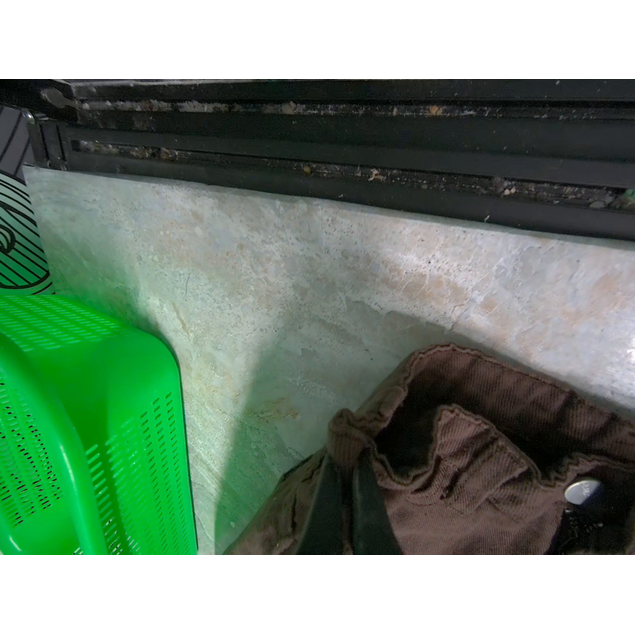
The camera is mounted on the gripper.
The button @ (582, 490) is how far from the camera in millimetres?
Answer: It's roughly 114 millimetres from the lens.
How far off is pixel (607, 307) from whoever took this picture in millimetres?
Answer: Its depth is about 101 millimetres.
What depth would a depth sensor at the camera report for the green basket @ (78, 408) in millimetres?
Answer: Around 185 millimetres.
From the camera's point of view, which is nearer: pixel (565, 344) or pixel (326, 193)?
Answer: Pixel (565, 344), I think.
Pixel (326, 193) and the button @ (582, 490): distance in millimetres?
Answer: Around 199 millimetres, point to point.
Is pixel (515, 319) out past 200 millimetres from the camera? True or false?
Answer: false
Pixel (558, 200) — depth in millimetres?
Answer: Roughly 119 millimetres from the viewpoint.
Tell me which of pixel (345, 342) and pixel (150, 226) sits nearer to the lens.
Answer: Should be pixel (345, 342).
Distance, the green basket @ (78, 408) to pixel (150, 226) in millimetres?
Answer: It comes to 129 millimetres.
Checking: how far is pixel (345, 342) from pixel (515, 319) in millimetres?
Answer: Looks like 93 millimetres.
